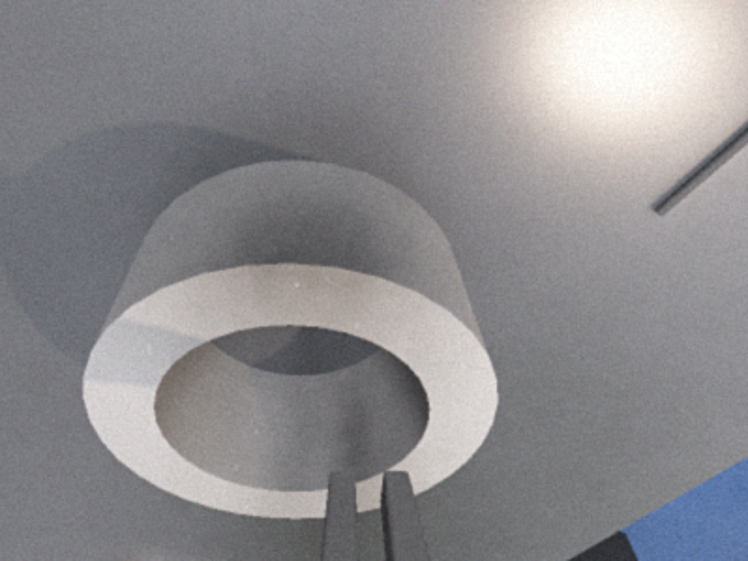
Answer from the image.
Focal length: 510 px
**Question:** How far is the fingertip position from the roll of tape at (302, 274)? Tell me briefly.
**Answer:** Looks like 5.0 cm.

**Question:** Would you say the point at (593, 364) is left or right of the gripper? Tell me briefly.
**Answer:** Right, no doubt.

**Question:** how much left or right till im lined up with the point at (44, 162)
Tell me briefly.
**Answer:** It comes to 9.0 cm to the left.

**Question:** What depth does the camera see the point at (44, 162) at? Tell me briefly.
**Answer:** It's 14.4 cm away.

